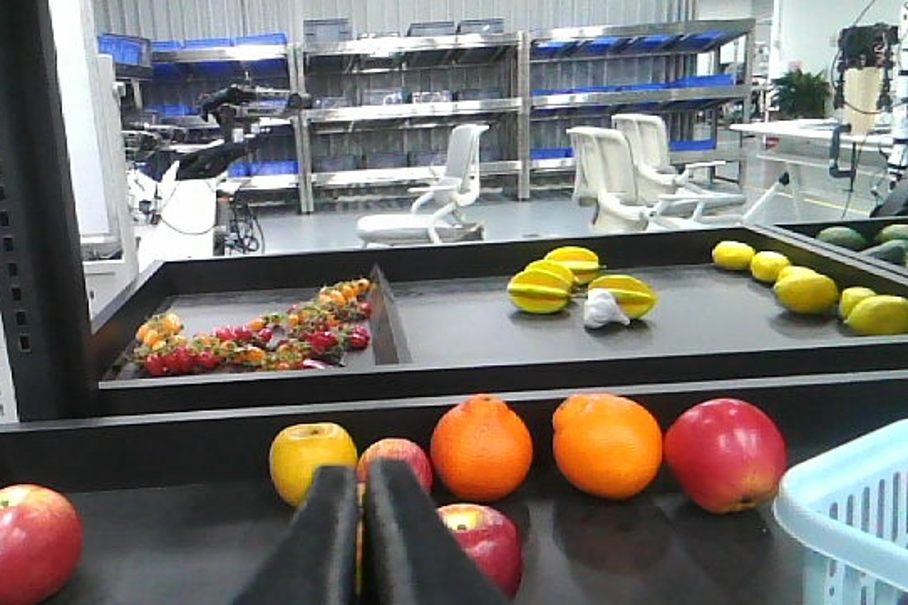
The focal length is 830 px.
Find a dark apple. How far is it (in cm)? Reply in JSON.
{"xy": [483, 530], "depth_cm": 58.0}
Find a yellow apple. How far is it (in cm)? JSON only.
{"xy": [304, 446], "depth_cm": 73.2}
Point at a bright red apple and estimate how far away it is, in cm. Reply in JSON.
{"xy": [14, 545], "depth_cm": 58.6}
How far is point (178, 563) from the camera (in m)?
0.674
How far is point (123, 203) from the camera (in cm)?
141.8
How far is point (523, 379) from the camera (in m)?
0.904
